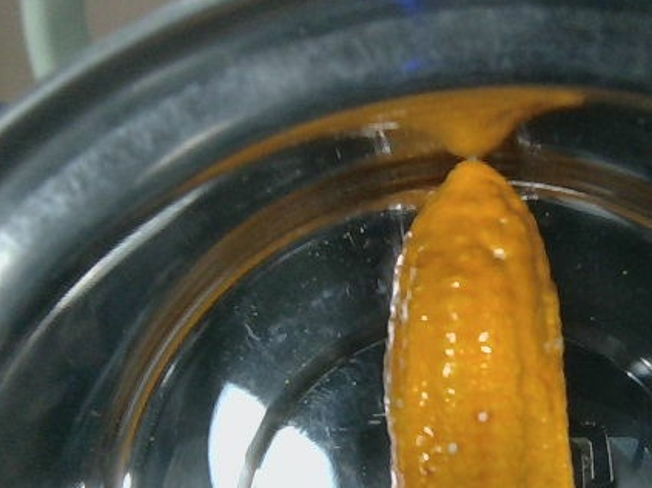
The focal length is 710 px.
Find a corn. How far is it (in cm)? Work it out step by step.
Pixel: (483, 421)
Edges: (385, 412), (565, 408)
Size in pixels = sqrt((565 - 385)**2 + (412 - 408)**2) = 180 px
Real size ~ 4.1 cm
Depth = focal length * real size / size in pixels = 710 * 4.1 / 180 = 16.2 cm
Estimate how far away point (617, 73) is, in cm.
11.9
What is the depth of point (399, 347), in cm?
15.8
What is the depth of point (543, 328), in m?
0.159
